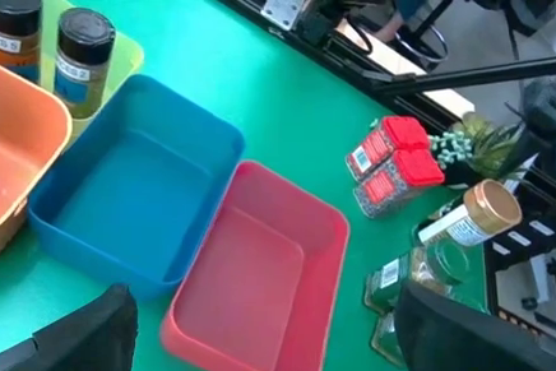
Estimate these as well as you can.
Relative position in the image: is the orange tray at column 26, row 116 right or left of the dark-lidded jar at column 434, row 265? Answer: Left
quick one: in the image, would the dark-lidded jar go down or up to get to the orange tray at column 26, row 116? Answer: Up
